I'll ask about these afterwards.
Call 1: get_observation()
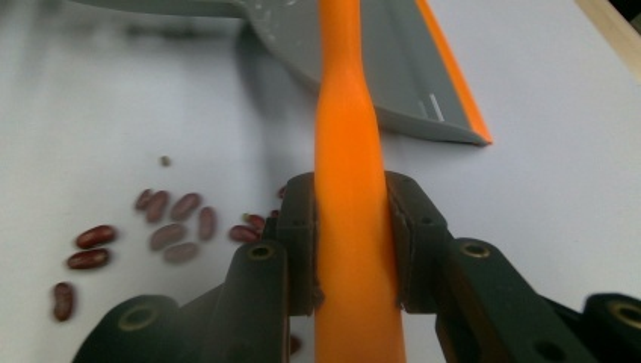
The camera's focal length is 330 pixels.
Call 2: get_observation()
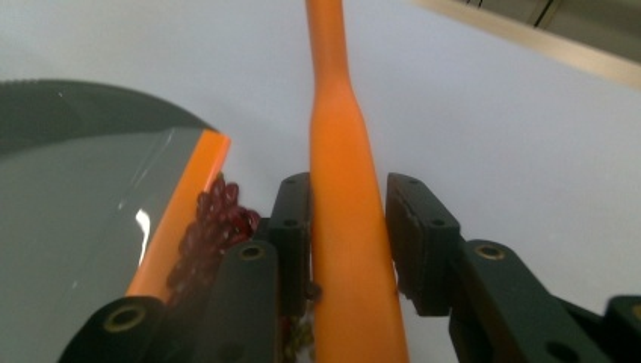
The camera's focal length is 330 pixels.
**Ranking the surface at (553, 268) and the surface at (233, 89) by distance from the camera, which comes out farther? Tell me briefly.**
The surface at (233, 89), by depth.

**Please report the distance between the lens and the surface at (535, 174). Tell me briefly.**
8.1 inches, roughly.

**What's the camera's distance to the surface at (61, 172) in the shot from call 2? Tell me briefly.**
I'd say 7.1 inches.

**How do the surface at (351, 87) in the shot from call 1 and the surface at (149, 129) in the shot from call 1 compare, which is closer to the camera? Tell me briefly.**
The nearer one is the surface at (351, 87) in the shot from call 1.

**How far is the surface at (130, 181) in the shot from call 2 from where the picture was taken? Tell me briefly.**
Around 7.1 inches.

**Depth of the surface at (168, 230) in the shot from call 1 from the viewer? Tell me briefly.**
The depth is 5.8 inches.

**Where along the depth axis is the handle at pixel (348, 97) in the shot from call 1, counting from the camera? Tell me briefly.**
About 3.6 inches.

